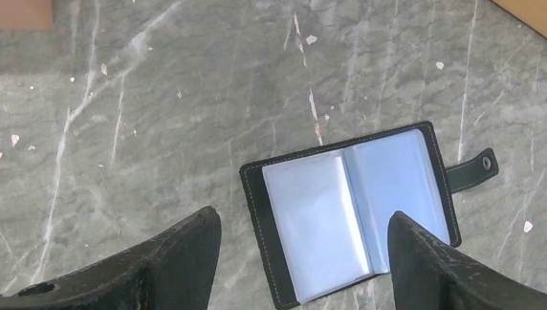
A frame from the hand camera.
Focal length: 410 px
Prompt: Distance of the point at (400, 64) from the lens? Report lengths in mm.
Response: The camera is 326mm from the point at (400, 64).

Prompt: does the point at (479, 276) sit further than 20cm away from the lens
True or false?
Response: False

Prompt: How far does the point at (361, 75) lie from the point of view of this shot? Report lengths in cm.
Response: The point at (361, 75) sits about 31.8cm away.

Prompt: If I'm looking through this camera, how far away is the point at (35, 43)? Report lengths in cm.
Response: Depth: 27.7cm.

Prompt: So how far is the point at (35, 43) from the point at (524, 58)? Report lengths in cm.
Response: 38.3cm or so.

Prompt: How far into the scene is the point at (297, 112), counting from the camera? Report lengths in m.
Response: 0.305m, roughly.

